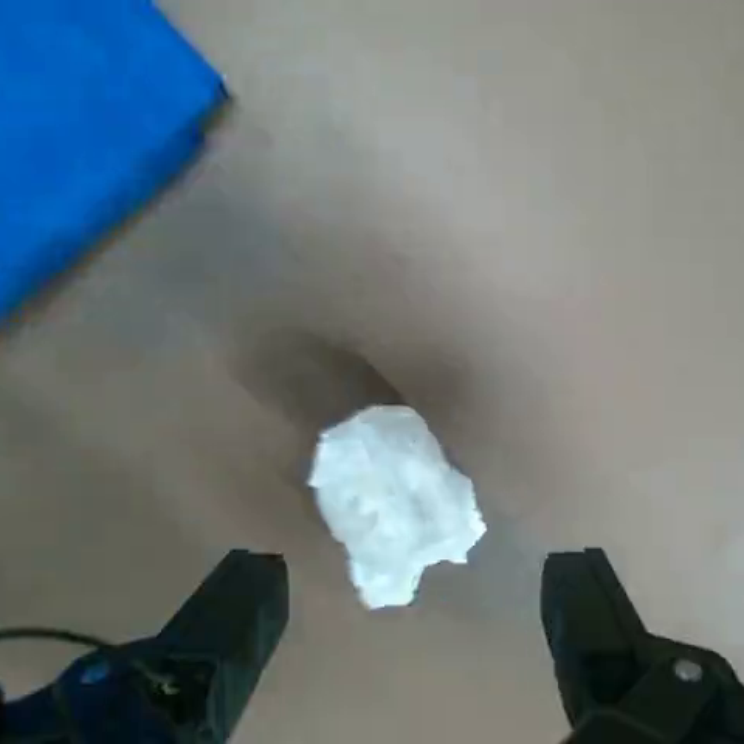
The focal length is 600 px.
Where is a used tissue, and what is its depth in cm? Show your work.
Position in the image: (394, 502)
Edges: (356, 413), (427, 566)
Size in the image = √((427 − 356)² + (566 − 413)²) = 169 px
Real size ≈ 7.5 cm
Distance = focal length × real size / size in the image = 600 × 7.5 / 169 = 26.6 cm
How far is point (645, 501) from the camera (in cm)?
30.6
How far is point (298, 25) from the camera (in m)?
0.231
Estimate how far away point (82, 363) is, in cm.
25.6
